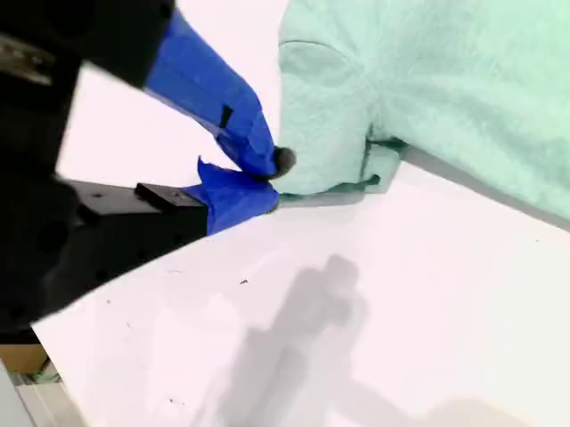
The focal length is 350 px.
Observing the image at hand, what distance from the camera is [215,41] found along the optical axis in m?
0.27

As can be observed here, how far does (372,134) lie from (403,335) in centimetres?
9.1

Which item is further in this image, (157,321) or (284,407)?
(157,321)

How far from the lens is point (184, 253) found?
223mm

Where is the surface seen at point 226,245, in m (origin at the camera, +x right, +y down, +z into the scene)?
(-0.035, 0.016, 0.204)

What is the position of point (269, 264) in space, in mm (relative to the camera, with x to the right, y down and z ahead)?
(-10, 24, 184)

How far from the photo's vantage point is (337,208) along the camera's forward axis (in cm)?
17.0

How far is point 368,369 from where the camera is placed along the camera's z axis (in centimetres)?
14.3

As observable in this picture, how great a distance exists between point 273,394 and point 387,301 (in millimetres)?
71

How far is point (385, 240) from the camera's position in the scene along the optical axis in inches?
6.02

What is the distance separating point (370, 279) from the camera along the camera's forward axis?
152mm

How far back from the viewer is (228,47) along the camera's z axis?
25.8 cm

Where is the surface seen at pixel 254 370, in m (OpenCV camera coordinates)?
(-0.017, 0.076, 0.174)

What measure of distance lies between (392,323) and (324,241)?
48mm

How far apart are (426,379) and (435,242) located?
0.173ft

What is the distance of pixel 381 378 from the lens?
140 mm

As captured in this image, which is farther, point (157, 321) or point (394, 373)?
point (157, 321)

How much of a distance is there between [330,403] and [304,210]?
0.09 meters

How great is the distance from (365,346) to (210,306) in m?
0.09

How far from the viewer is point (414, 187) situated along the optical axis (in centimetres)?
15.2
